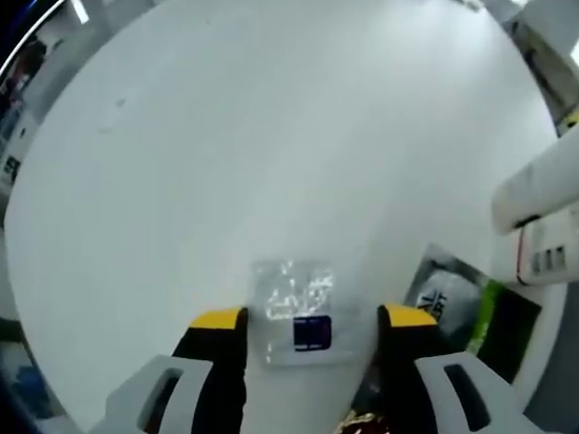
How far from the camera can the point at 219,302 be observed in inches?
5.04

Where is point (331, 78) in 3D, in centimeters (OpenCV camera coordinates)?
(3.6, -12.6, 17.3)

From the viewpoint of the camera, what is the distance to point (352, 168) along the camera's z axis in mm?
145

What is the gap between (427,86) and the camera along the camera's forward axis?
16.5 cm

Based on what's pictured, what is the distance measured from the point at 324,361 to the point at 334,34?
0.321m

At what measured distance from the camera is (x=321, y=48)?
18.9cm

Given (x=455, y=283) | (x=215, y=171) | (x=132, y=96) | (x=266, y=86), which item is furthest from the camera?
(x=132, y=96)

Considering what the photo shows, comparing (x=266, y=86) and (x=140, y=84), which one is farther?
(x=140, y=84)

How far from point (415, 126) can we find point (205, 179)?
0.170 m

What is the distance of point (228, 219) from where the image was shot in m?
0.143

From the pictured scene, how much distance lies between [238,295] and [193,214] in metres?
0.063

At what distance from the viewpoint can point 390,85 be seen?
0.167 m

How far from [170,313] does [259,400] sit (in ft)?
0.273

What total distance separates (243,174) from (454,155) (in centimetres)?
16.8

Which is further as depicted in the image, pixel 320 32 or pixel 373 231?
pixel 320 32

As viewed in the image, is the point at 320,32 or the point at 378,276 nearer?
the point at 378,276

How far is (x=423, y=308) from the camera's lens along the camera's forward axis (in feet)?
0.374

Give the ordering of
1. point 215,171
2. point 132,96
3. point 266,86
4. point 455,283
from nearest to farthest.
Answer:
point 455,283 → point 215,171 → point 266,86 → point 132,96

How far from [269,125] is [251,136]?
0.63 inches

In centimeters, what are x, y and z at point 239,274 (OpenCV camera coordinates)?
(-3.1, 3.5, 13.2)

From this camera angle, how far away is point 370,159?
0.146 meters

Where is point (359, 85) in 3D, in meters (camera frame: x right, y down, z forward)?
(0.060, -0.117, 0.168)

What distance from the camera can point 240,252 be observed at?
13.6cm
